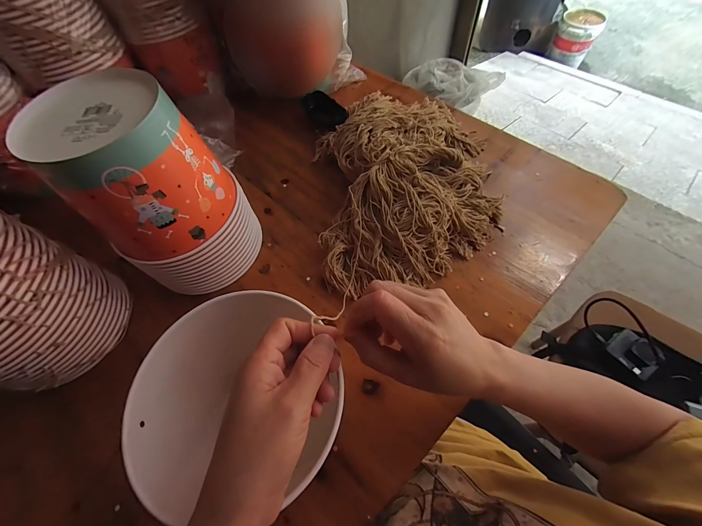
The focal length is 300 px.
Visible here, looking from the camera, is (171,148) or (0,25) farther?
(0,25)

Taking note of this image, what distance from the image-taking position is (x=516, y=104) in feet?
5.888

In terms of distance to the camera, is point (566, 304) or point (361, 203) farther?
point (566, 304)

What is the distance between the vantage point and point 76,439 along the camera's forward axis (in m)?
0.339

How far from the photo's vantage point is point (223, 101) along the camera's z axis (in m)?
0.561

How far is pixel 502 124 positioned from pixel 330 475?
6.361 ft

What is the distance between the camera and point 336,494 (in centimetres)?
29.9

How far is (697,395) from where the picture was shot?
1.682ft

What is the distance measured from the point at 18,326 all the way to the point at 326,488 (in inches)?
13.41

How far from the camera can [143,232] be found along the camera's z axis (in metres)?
0.300

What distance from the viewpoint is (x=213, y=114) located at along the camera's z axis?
0.548 m

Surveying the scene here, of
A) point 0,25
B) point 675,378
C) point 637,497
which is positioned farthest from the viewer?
point 675,378

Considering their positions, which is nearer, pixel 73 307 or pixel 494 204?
pixel 73 307

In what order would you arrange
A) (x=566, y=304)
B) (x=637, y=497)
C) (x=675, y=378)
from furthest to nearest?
1. (x=566, y=304)
2. (x=675, y=378)
3. (x=637, y=497)

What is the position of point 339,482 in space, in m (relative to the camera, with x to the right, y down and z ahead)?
(-0.012, 0.225, 0.304)

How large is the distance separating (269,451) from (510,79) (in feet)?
8.301

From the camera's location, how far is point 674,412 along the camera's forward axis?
0.265 metres

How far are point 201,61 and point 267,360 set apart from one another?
63.0cm

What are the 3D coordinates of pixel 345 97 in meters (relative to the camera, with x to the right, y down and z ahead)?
(-0.012, -0.354, 0.631)

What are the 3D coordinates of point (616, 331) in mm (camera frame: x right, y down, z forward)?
(542, 141, 605)

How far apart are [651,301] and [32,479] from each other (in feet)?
5.255

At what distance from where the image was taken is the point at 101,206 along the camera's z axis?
27.5 centimetres

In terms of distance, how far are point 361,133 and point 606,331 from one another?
0.635m
